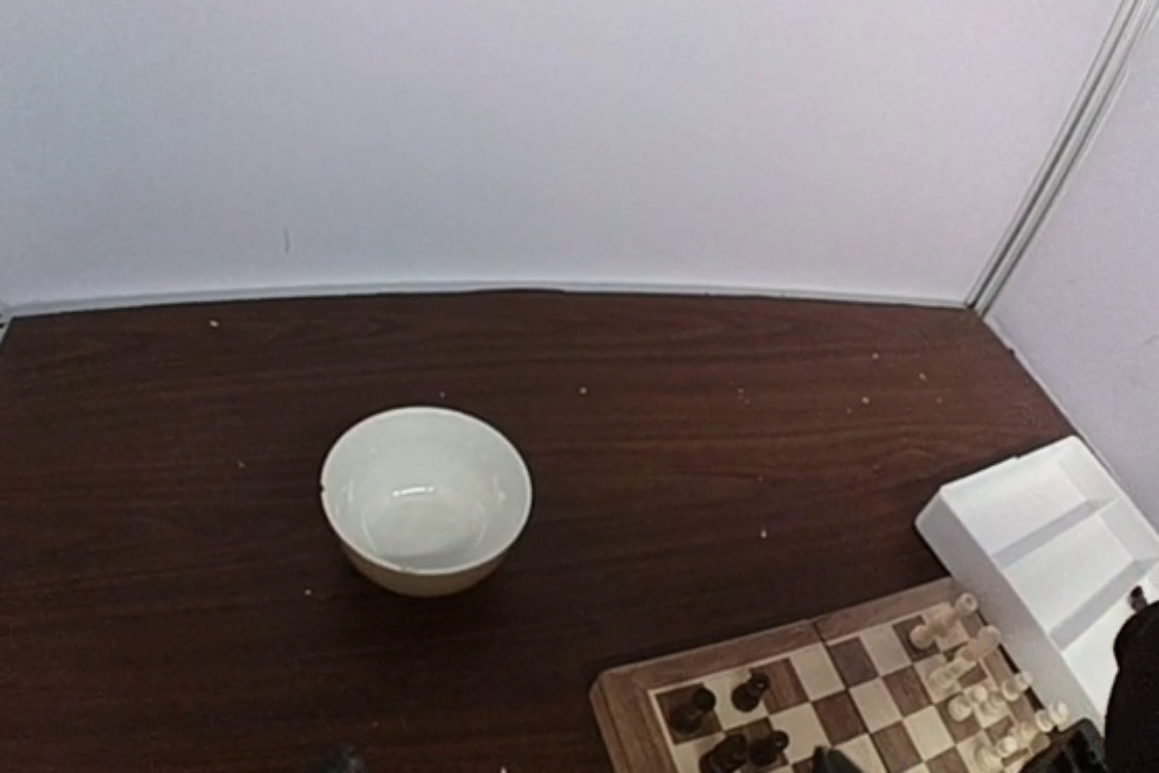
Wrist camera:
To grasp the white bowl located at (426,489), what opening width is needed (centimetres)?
11.5

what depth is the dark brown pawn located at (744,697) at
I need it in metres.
0.354

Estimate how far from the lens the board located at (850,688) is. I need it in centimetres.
37.8

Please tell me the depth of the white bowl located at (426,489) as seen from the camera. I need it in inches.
16.6

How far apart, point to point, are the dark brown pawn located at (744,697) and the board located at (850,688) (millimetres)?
77

